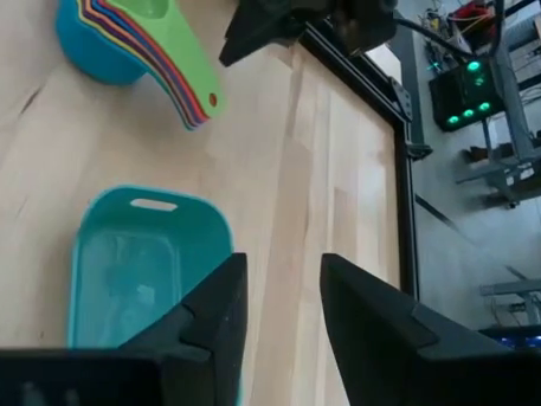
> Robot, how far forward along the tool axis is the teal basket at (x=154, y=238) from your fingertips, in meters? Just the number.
0.178
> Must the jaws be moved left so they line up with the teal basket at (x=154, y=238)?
Yes.
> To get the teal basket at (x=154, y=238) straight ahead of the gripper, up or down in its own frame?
down
